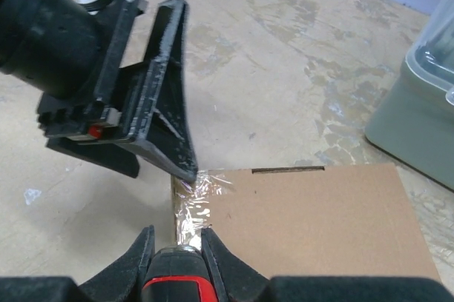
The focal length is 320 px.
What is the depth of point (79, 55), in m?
0.176
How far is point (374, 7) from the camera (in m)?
0.457
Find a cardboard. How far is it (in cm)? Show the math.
Position in the image: (306, 220)
Opposite edges: (205, 218), (417, 222)
Apparent size = √((417 - 205)² + (222 - 218)²) = 212 px
Actual size ≈ 15.9 cm
Distance from the camera = focal length × actual size / apparent size = 320 × 15.9 / 212 = 24.0 cm
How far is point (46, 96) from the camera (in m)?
0.216
